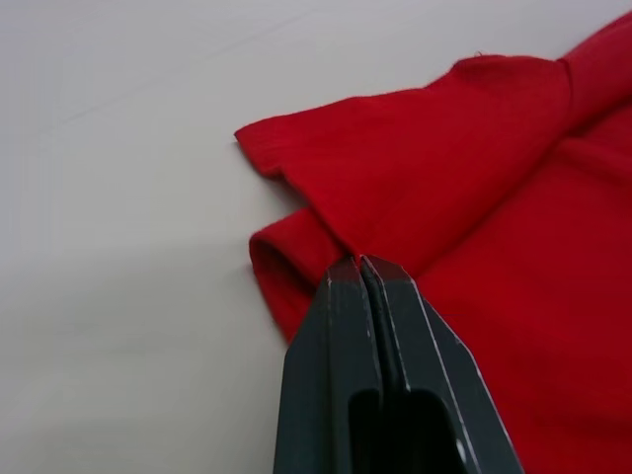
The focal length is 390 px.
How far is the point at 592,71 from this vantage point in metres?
0.18

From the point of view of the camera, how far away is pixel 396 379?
5.8 centimetres

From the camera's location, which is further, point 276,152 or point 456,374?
point 276,152

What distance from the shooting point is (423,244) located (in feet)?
0.37

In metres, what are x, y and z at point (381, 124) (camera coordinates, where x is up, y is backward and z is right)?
(0.043, -0.151, 0.026)

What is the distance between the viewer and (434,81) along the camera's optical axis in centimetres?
18.7

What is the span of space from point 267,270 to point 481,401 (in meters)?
0.07

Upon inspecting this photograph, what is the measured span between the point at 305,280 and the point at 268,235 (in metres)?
0.02

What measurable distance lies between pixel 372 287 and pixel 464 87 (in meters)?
0.14

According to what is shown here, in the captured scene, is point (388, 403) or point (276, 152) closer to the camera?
point (388, 403)

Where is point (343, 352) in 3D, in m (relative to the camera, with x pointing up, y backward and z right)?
(-0.018, -0.059, 0.004)

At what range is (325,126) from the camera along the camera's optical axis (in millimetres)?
149

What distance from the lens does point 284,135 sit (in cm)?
14.4

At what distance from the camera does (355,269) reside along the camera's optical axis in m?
0.08

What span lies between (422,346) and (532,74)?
0.17 m

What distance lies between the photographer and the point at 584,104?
169mm

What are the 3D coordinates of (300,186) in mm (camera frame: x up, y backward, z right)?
(15, -116, -5)

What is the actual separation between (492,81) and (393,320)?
154mm

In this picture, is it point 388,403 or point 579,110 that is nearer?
point 388,403

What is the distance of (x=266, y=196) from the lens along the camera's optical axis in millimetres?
126
